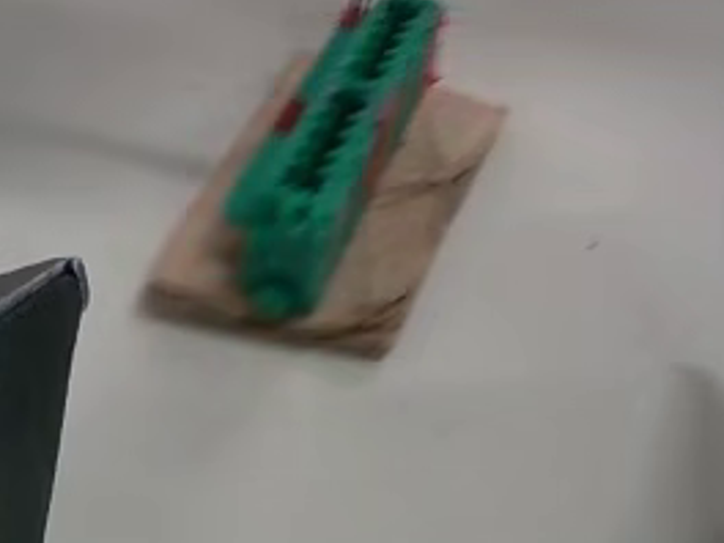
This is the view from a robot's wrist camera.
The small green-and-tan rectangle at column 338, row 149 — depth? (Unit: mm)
It's 122 millimetres away.
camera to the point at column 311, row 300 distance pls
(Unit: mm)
About 117 millimetres from the camera.
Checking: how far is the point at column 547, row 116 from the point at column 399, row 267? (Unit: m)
0.04 metres or so.
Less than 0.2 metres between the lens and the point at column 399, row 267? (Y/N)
Y
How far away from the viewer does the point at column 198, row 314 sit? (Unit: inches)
About 5 inches.
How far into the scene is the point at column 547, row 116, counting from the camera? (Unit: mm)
The camera is 154 millimetres from the point at column 547, row 116.
